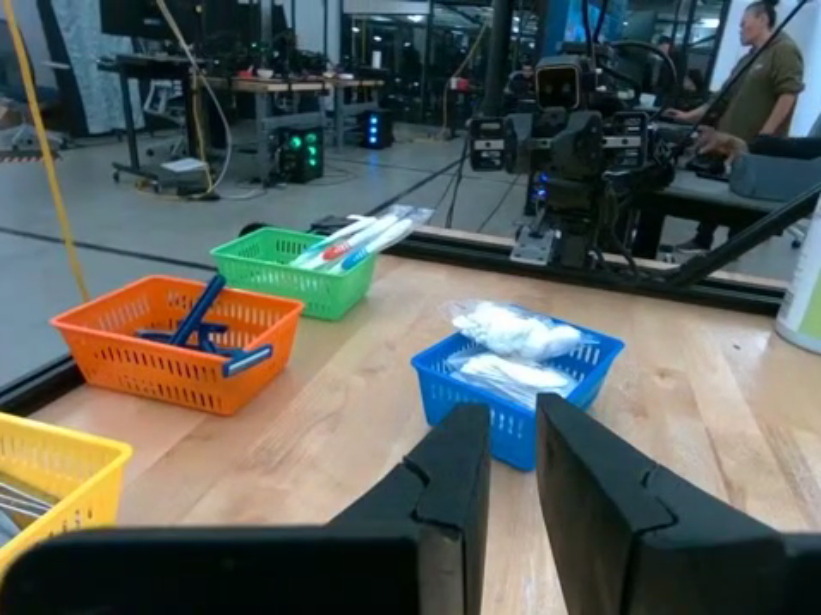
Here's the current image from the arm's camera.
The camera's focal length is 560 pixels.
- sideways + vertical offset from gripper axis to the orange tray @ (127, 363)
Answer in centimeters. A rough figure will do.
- Move the gripper 25 cm left and 11 cm down.
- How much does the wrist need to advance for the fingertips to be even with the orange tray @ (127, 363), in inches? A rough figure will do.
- Around 10 in forward.
